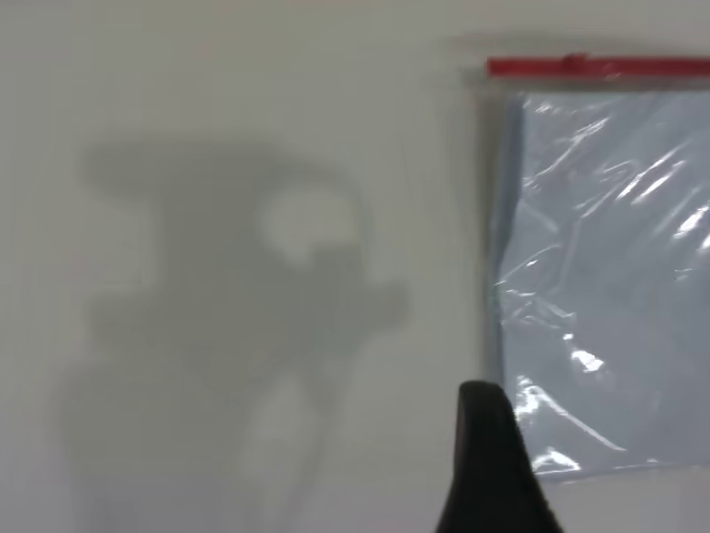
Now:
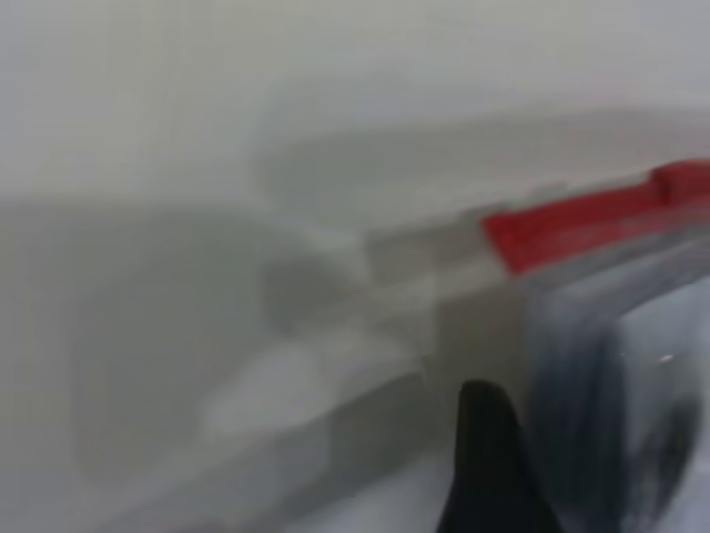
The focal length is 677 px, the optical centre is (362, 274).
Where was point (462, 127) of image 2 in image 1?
[514, 42]
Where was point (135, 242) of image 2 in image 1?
[378, 72]
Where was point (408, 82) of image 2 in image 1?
[493, 21]
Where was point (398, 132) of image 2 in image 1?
[483, 42]
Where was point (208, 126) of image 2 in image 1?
[408, 33]
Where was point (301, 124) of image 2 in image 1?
[443, 35]
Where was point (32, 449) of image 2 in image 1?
[339, 132]
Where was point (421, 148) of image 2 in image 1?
[492, 49]
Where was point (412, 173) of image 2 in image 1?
[486, 60]
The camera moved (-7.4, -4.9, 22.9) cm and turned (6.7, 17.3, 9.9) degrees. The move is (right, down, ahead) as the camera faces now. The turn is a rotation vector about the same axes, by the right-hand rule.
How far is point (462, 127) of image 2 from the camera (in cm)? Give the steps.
Same point in image 1: (514, 42)
Lens distortion: small
With the camera's turn undone = (514, 42) rotated by (-6.7, -17.3, -9.9) degrees = (273, 126)
Parallax in x = 273 - 462 = -189 px
Pixels from centre = 273 - 362 = -89 px
Depth = (focal length * move right - pixels from centre * move ahead) / parallax = (677 * (-7.4) - (-89) * 22.9) / (-189) = (-5009.8 - (-2038.1)) / (-189) = -2971.7 / (-189) = 15.7 cm
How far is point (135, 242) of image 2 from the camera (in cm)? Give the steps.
Same point in image 1: (378, 72)
Lens distortion: small
With the camera's turn undone = (378, 72) rotated by (-6.7, -17.3, -9.9) degrees = (142, 167)
Parallax in y = 167 - 242 = -75 px
Pixels from centre = 167 - 274 = -107 px
Depth = (focal length * move down - pixels from centre * move ahead) / parallax = (677 * (-4.9) - (-107) * 22.9) / (-75) = (-3317.3 - (-2450.3)) / (-75) = -867 / (-75) = 11.6 cm
